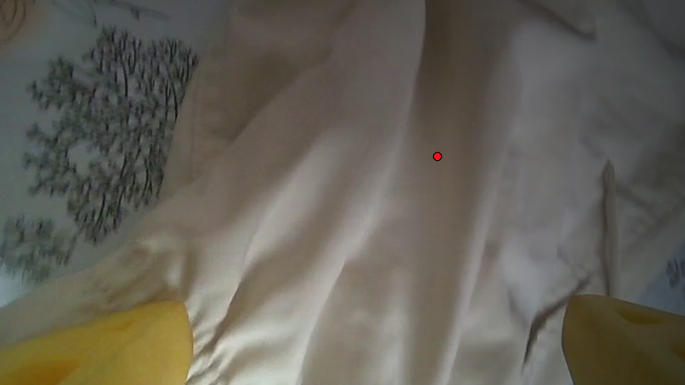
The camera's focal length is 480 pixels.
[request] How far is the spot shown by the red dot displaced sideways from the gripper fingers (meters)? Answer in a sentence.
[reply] My estimate is 0.021 meters right.
